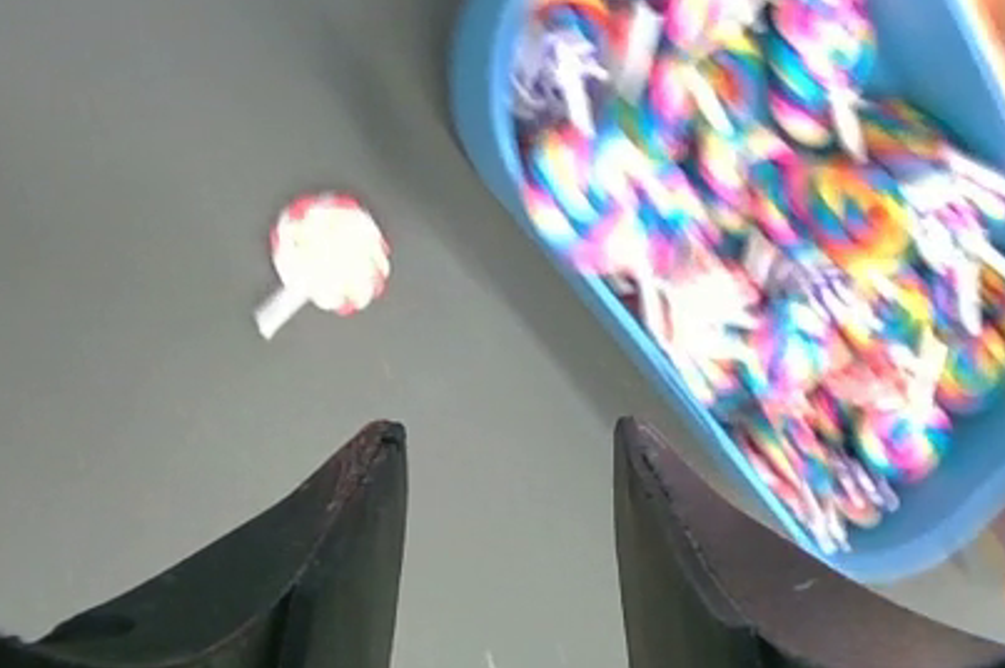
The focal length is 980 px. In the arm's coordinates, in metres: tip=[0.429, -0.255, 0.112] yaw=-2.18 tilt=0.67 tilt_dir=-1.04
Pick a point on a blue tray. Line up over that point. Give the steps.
Blue tray: pixel (928, 46)
Going straight down, the gripper lands at: (392, 303)
Offset right in the image ≈ 0.122 m
Offset up in the image ≈ 0.059 m
Image right, in the arm's axes = (cos(yaw), sin(yaw)) = (cos(-2.18), sin(-2.18)) = (-0.572, -0.820)
Image up, in the arm's axes = (-sin(yaw), cos(yaw)) = (0.820, -0.572)
Move = offset right × image right + offset up × image up = 0.122 × (-0.572, -0.820) + 0.059 × (0.820, -0.572) = (-0.021, -0.134) m
Target = tip + move = (0.429, -0.255) + (-0.021, -0.134) = (0.408, -0.389) m
Length of the move = √((-0.021)² + (-0.134)²) = 0.136 m
Lined up before moving (within 0.02 m)? 0.136 ≥ 0.02, so no
